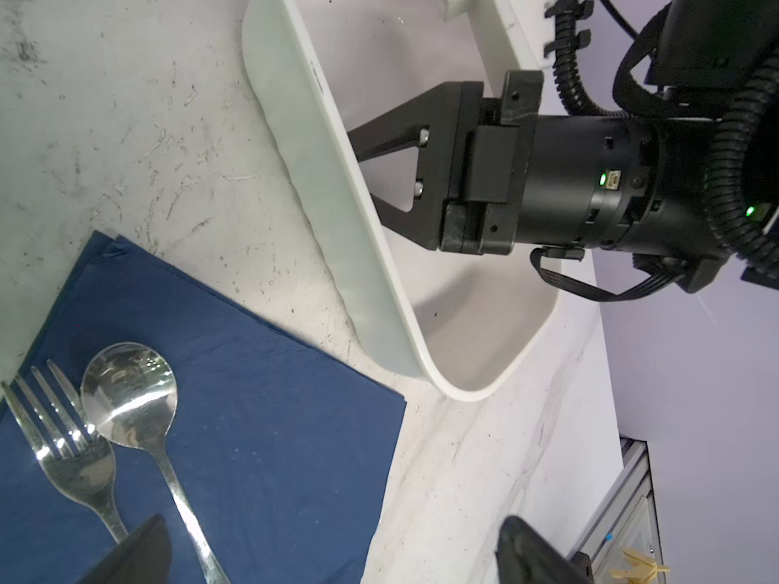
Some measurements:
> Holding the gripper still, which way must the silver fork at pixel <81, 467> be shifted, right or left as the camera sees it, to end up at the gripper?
Right.
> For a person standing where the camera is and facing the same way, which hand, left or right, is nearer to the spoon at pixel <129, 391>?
Left.
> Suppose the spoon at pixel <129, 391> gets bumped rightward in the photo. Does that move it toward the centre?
Yes.
